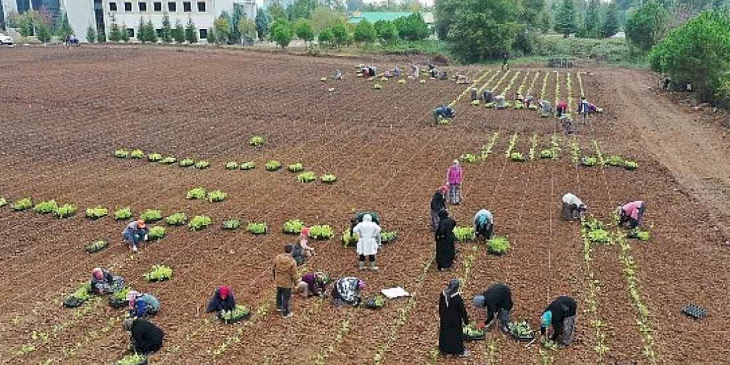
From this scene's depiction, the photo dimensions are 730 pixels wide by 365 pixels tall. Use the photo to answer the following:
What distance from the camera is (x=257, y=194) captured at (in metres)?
20.4

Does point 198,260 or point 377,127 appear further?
point 377,127

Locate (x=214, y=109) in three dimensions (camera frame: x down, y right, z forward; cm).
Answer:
(-402, -827, 3578)

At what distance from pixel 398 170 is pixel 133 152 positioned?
413 inches

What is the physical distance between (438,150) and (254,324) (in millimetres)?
15296

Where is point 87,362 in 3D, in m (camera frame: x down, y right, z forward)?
(3.05, -4.72, 11.00)

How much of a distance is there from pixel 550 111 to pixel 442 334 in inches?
978

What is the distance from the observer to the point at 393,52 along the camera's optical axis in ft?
240

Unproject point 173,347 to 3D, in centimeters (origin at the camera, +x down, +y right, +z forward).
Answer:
(292, -340, 1146)

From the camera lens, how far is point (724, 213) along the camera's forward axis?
731 inches

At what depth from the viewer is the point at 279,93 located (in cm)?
4170

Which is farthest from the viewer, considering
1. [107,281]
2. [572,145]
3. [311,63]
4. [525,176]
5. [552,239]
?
[311,63]

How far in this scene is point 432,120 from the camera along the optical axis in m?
32.4

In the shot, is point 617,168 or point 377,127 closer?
point 617,168

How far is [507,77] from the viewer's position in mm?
53190

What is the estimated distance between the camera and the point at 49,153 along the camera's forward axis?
1011 inches

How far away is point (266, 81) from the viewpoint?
47125mm

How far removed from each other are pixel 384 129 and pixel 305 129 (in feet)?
12.1

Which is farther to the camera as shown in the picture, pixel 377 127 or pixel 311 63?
pixel 311 63

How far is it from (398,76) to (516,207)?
33.4 meters

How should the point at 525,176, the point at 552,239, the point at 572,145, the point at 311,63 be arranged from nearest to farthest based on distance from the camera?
the point at 552,239, the point at 525,176, the point at 572,145, the point at 311,63

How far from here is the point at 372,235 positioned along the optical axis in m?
14.3

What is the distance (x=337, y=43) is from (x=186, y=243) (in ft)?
212
